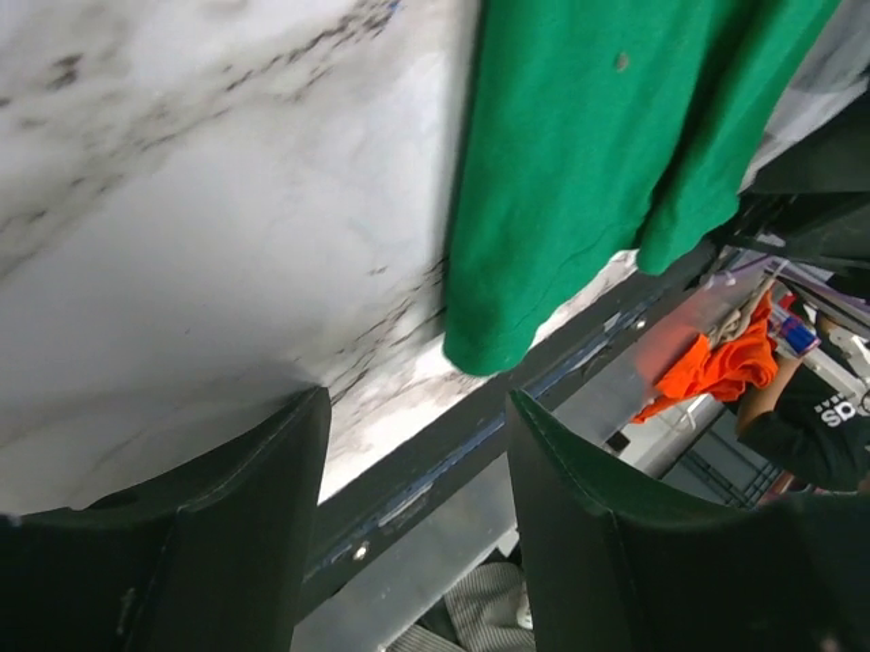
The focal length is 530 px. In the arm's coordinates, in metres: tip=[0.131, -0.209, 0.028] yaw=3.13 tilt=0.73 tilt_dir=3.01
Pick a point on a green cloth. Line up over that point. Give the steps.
Green cloth: pixel (620, 112)
Spot straight below the gripper: (372, 356)
Error right in the image ≈ 0.073 m
Error up in the image ≈ 0.057 m
Image right, in the arm's axes = (cos(yaw), sin(yaw)) = (cos(3.13), sin(3.13)) = (-1.000, 0.012)
Image up, in the arm's axes = (-sin(yaw), cos(yaw)) = (-0.012, -1.000)
Move = error right · image right + error up · image up = 0.073 · (-1.000, 0.012) + 0.057 · (-0.012, -1.000) = (-0.074, -0.056) m
Target = tip + move = (0.131, -0.209) + (-0.074, -0.056) = (0.057, -0.265) m
Length of the move = √((-0.074)² + (-0.056)²) = 0.093 m
Lined up to begin with (within 0.02 m)? 0.093 ≥ 0.02, so no
